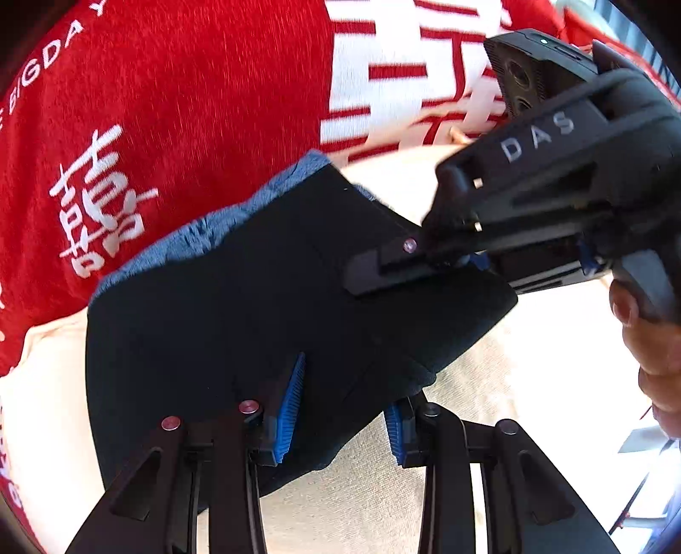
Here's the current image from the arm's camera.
(1) How far is the point at column 185, row 181 from where the picture was taken, in centimeters? Digits only.
Solution: 21.1
(2) Distance between the point at column 363, row 514 and the point at column 185, row 181 please
(Unit: centimeters) Digits only.
Solution: 32.7
(3) How far from the camera would you say the point at column 384, row 289 is, in centimeters? Digits only.
Solution: 11.2
(4) The point at column 363, row 514 and the point at column 500, row 324: which is further from the camera?
Solution: point at column 500, row 324
